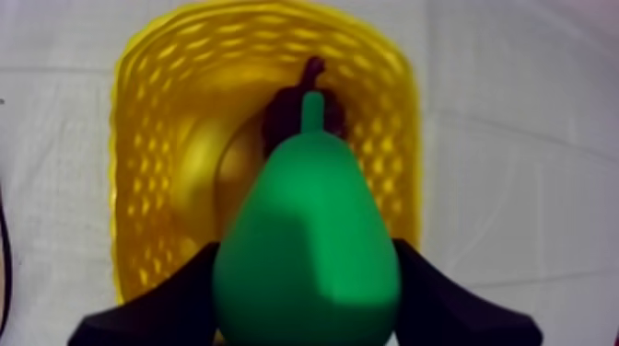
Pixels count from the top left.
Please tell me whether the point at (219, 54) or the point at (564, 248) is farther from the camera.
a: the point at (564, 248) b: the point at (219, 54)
a
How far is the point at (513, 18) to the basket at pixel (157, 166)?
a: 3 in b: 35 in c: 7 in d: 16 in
d
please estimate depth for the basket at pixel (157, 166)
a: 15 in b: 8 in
b
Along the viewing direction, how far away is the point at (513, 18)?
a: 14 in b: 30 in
a
